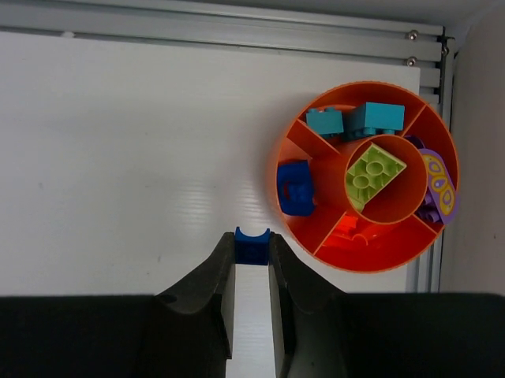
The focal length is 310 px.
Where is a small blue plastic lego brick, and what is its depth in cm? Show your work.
Position in the image: (372, 118)
Opposite edges: (345, 121), (403, 121)
Apparent span = 403 - 345 = 58 px
Physical span ≈ 4.7 cm
Depth = focal length * physical span / apparent span = 310 * 4.7 / 58 = 25.1 cm
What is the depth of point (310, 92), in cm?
32.1
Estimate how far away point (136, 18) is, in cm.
30.5
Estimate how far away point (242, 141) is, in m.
0.32
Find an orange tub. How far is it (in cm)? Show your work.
Position in the image: (388, 236)
Opposite edges: (300, 243), (433, 110)
Apparent span = sqrt((433 - 300)^2 + (243 - 110)^2) = 188 px
Physical span ≈ 14.6 cm
Depth = focal length * physical span / apparent span = 310 * 14.6 / 188 = 24.1 cm
